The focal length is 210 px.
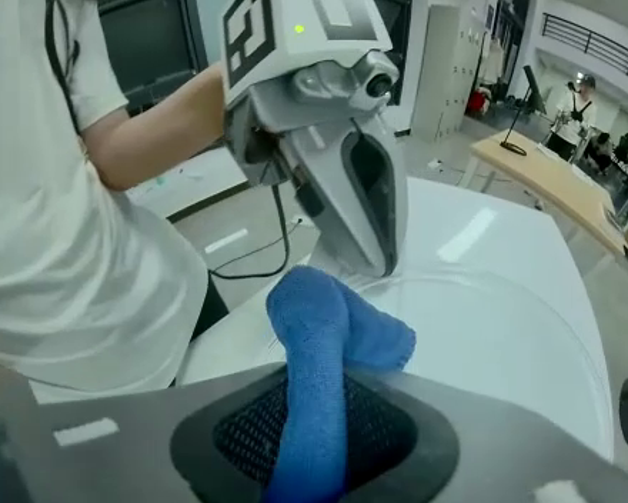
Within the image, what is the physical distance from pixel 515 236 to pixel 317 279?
0.235m

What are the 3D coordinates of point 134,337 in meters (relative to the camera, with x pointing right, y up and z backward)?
(-0.242, -0.115, -0.231)

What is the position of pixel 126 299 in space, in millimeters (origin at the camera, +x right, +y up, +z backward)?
(-238, -59, -220)

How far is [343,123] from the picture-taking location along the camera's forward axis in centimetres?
11.9

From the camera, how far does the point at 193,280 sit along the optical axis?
345mm

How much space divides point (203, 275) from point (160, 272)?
0.114 metres

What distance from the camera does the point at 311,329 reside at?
0.094 metres

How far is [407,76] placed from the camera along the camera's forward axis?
2.271 m

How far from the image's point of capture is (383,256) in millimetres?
131

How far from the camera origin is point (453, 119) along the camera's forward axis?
2463 mm

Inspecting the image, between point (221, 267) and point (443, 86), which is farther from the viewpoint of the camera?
point (443, 86)

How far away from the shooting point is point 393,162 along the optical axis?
0.137m

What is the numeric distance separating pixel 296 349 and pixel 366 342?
0.144 feet

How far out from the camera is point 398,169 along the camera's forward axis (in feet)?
0.460

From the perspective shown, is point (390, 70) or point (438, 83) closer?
point (390, 70)

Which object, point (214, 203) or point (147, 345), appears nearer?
point (147, 345)

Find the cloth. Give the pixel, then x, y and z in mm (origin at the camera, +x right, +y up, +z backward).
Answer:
(323,327), at (4, -35, -95)

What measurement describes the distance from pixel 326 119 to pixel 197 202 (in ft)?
6.840
